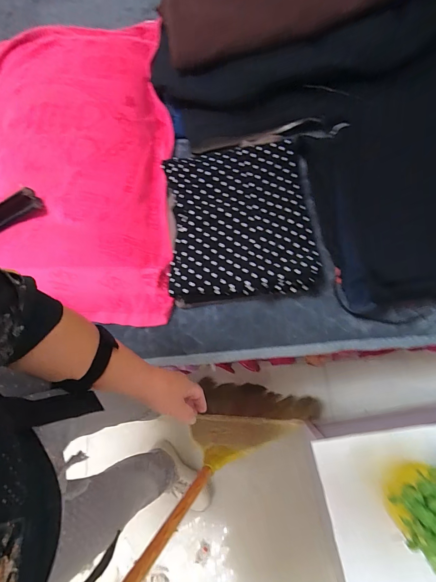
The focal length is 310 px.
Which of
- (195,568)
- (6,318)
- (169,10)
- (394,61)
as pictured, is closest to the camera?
(6,318)

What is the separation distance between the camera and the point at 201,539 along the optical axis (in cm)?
92.1

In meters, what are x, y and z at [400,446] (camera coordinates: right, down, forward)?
(0.297, 0.253, 0.500)

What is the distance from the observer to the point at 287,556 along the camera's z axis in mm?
884

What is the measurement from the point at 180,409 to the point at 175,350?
7.03 inches

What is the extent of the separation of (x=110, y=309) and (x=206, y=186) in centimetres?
29.9

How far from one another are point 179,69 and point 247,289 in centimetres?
45.0

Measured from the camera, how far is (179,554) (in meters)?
0.91

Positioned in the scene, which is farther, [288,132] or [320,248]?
[288,132]

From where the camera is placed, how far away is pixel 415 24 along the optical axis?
51.1 centimetres

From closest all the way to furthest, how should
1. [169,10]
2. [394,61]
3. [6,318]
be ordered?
[6,318]
[394,61]
[169,10]

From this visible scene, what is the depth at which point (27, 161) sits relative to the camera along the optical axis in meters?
0.62

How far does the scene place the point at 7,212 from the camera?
576 mm

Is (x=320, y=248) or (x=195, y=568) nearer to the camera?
(x=320, y=248)

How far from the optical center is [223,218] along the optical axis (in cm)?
57.7

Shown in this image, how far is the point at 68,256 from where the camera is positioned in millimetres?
564

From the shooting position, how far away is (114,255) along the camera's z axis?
57.2cm

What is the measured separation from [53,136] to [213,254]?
435 mm

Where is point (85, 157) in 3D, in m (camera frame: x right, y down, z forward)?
(-0.269, -0.272, 0.624)

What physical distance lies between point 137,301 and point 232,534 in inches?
32.25

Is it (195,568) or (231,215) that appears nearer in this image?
(231,215)

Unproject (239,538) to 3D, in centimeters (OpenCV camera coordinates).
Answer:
(6.5, 74.1, 91.9)

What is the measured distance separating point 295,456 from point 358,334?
1.817ft
